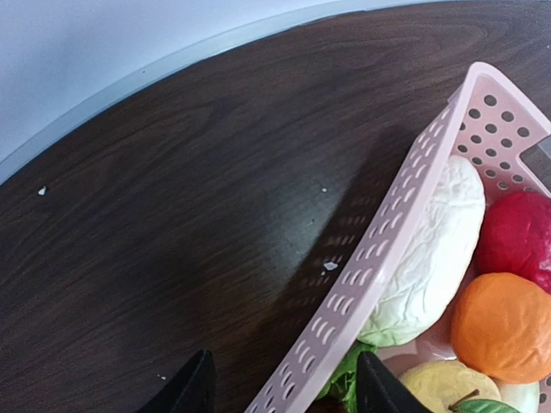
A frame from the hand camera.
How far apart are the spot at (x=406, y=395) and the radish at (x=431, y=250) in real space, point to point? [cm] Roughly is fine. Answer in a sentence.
The distance of the spot at (x=406, y=395) from the radish at (x=431, y=250) is about 8 centimetres.
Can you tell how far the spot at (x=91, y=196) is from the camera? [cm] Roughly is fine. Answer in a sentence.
The distance from the camera to the spot at (x=91, y=196) comes out to 17 centimetres.
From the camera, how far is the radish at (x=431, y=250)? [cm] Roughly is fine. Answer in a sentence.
The photo places the radish at (x=431, y=250) at a depth of 13 centimetres.
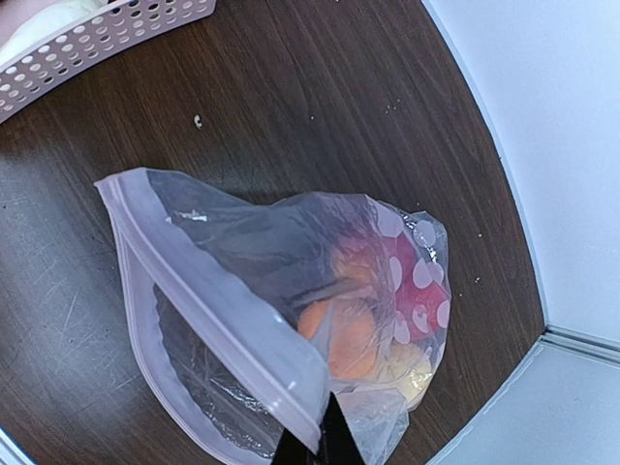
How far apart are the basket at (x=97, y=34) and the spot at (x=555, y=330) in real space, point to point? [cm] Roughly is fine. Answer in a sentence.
The distance of the basket at (x=97, y=34) from the spot at (x=555, y=330) is about 78 centimetres.
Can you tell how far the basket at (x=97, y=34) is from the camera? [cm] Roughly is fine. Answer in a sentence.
The distance from the camera to the basket at (x=97, y=34) comes out to 18 centimetres.
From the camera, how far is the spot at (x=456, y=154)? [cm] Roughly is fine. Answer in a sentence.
The photo places the spot at (x=456, y=154) at a depth of 37 centimetres.
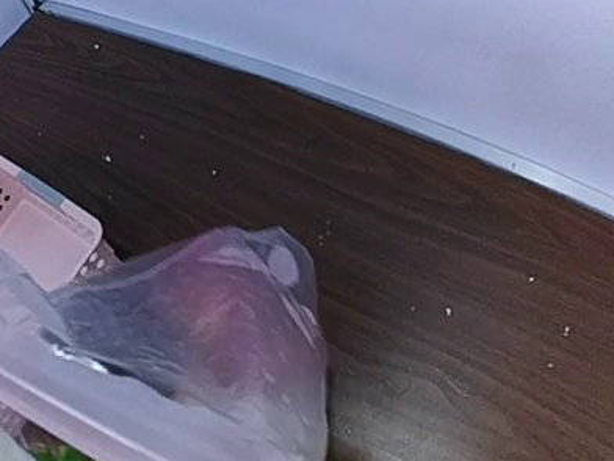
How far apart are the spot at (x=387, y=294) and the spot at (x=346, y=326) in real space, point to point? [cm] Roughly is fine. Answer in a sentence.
The distance of the spot at (x=387, y=294) from the spot at (x=346, y=326) is about 5 centimetres.
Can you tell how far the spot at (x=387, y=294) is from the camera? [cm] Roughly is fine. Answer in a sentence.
The distance from the camera to the spot at (x=387, y=294) comes out to 48 centimetres.
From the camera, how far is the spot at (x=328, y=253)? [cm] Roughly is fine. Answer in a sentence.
The photo places the spot at (x=328, y=253) at a depth of 50 centimetres.
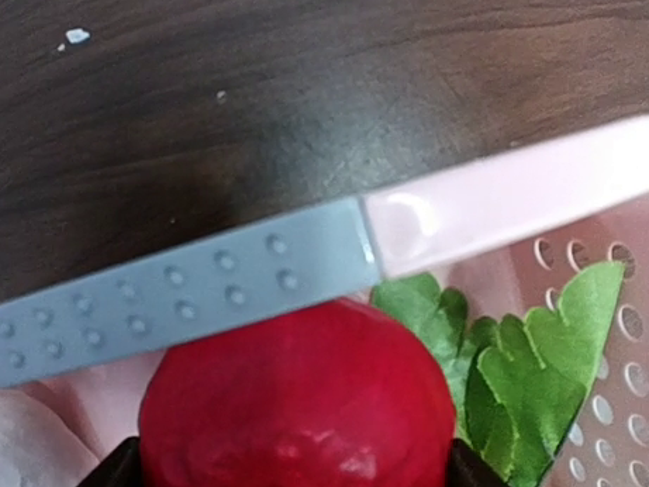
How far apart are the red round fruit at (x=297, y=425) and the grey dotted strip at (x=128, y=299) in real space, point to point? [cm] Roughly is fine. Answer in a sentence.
The distance of the red round fruit at (x=297, y=425) from the grey dotted strip at (x=128, y=299) is about 3 centimetres.
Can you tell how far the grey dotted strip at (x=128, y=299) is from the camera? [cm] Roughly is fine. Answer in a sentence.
The distance from the camera to the grey dotted strip at (x=128, y=299) comes out to 5 centimetres.
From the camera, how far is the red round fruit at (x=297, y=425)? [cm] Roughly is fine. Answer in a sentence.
The photo places the red round fruit at (x=297, y=425) at a depth of 7 centimetres.
